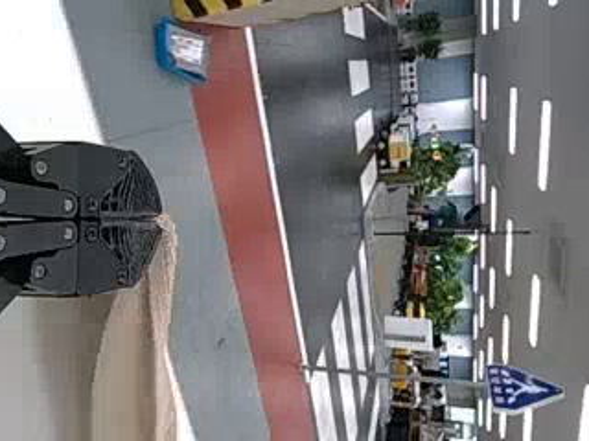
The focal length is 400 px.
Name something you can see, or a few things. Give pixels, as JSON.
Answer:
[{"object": "towel", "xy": [129, 366]}]

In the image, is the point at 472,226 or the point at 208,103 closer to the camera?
the point at 208,103

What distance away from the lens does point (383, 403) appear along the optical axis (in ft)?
26.047

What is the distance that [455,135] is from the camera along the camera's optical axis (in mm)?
10924

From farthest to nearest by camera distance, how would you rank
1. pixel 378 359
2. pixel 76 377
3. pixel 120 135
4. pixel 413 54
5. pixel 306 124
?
pixel 413 54
pixel 378 359
pixel 306 124
pixel 120 135
pixel 76 377

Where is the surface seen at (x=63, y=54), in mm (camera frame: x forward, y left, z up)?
(449, 263, 190)

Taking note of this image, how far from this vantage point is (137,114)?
169.6cm

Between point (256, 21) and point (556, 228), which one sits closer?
point (256, 21)

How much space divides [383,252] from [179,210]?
21.554 feet

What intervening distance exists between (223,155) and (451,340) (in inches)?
419.30

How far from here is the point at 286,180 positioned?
11.009 ft

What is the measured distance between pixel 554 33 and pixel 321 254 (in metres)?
4.167

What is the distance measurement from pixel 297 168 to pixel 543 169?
3.979 metres

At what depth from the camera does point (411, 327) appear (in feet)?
24.590

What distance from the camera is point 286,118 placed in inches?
134.33

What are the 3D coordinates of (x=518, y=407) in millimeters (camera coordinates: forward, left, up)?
(2745, -1552, -1298)

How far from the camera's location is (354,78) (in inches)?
252.03

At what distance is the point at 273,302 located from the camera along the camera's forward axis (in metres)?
3.013
